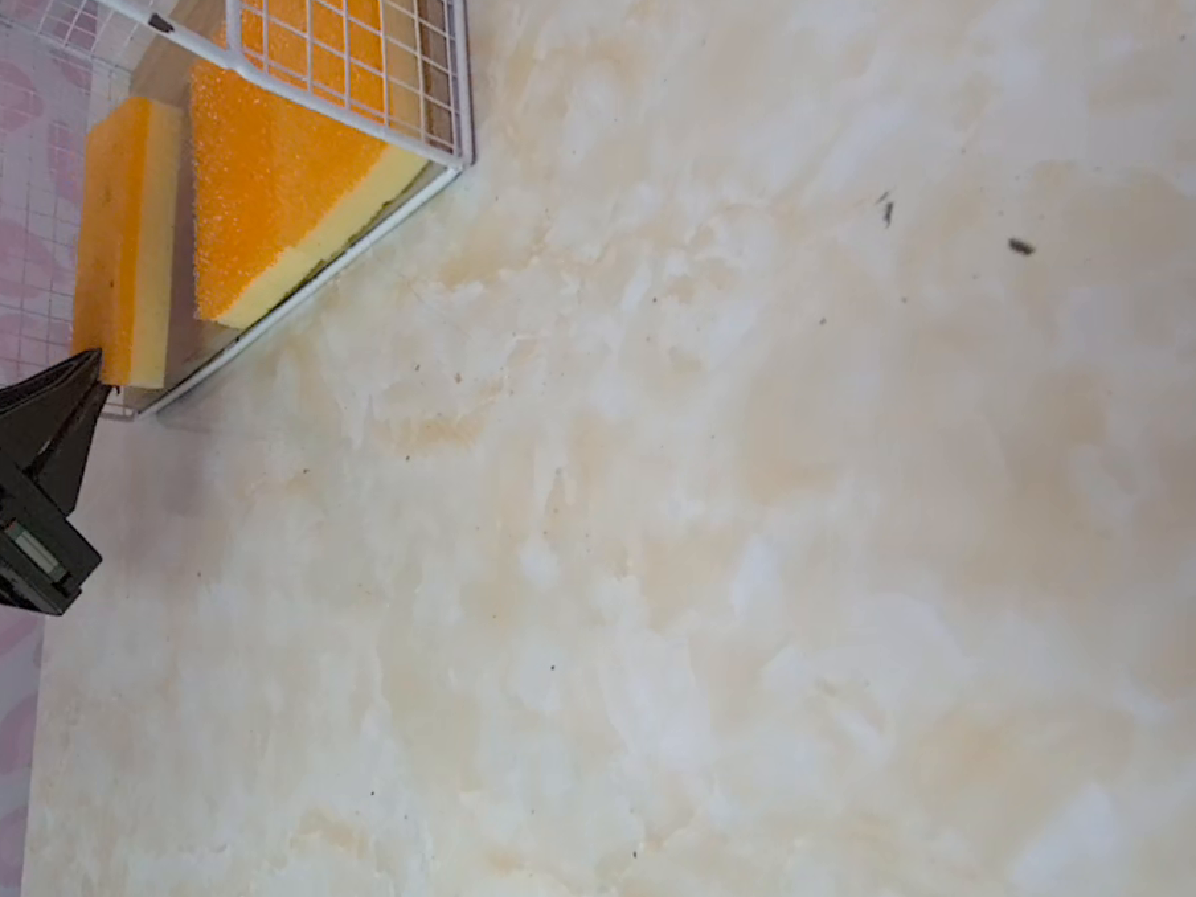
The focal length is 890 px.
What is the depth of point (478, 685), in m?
0.282
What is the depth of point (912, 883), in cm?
18.1
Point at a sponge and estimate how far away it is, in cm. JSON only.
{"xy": [136, 147], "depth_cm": 39.3}
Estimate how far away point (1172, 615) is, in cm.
15.3
